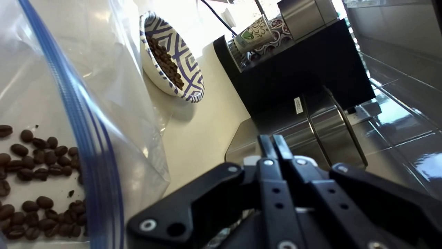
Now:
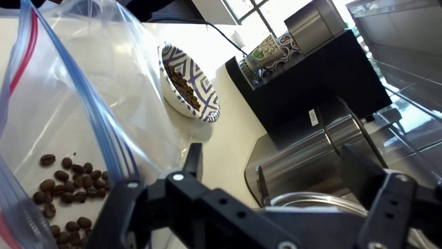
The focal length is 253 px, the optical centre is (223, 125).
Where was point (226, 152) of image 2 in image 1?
[208, 134]
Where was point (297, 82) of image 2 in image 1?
[285, 68]
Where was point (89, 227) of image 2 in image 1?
[51, 207]
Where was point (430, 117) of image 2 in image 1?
[408, 113]
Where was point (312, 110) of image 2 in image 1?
[297, 98]
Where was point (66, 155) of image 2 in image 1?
[26, 127]
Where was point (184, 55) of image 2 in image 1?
[170, 28]
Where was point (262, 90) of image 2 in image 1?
[249, 73]
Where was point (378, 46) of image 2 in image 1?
[367, 39]
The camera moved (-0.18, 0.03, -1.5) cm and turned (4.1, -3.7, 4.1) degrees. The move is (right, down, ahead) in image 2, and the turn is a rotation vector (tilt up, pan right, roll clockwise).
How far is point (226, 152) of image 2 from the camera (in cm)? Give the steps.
In image 1: (208, 134)
Lens distortion: small
Without the rotation = (208, 134) rotated by (-4.1, 3.7, -4.1) degrees = (226, 153)
Parallax in y = 153 − 152 = 1 px, too small to triangulate
Estimated depth ≈ 47.2 cm
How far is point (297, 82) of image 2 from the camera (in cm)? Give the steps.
In image 1: (285, 68)
Lens distortion: small
Without the rotation = (285, 68) rotated by (-4.1, 3.7, -4.1) degrees = (298, 81)
Parallax in x = 298 − 297 = 1 px, too small to triangulate
Estimated depth ≈ 70.8 cm
